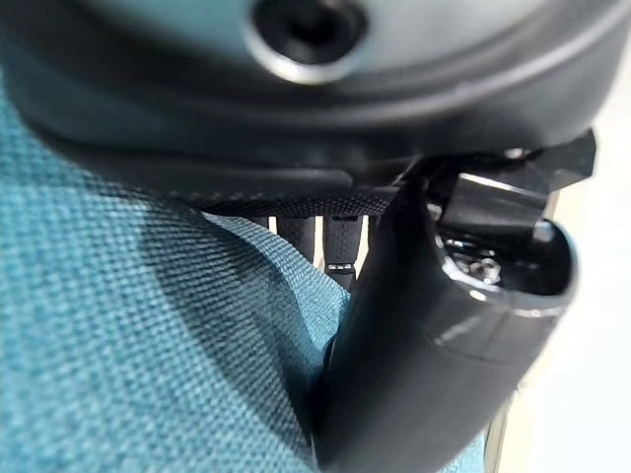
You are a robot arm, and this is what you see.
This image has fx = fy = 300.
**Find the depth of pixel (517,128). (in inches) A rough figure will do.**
2 in, roughly.

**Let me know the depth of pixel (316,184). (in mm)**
I'd say 68 mm.

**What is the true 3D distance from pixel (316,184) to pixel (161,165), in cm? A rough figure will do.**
approx 3 cm

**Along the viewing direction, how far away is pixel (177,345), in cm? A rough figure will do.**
Around 6 cm.

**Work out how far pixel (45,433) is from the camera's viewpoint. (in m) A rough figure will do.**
0.04 m, roughly.

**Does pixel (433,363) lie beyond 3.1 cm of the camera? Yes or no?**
yes

